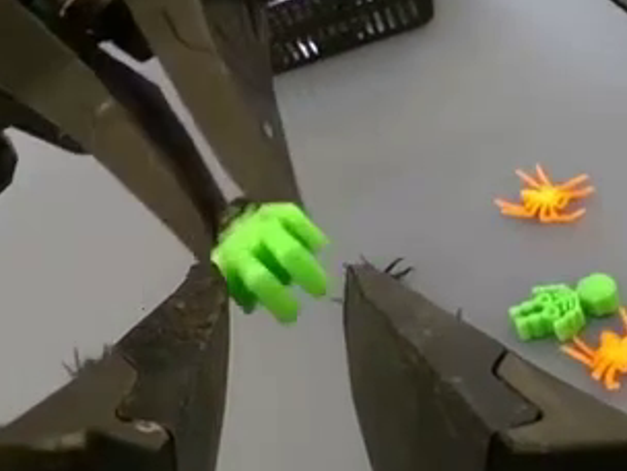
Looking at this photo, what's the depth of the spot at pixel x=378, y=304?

Approximately 9.3 centimetres.

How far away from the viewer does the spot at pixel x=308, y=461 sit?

Approximately 24.7 centimetres.

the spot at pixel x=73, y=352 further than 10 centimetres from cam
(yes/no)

Yes.

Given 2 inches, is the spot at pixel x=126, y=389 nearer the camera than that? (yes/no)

No.

